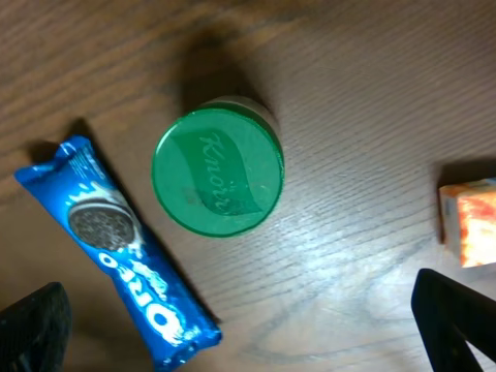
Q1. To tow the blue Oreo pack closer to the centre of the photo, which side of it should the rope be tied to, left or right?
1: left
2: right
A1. 2

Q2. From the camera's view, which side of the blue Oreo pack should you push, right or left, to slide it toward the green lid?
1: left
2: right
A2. 1

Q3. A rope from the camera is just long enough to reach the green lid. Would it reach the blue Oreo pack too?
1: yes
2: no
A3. 2

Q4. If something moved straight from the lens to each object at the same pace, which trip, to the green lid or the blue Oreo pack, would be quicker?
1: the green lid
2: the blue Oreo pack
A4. 1

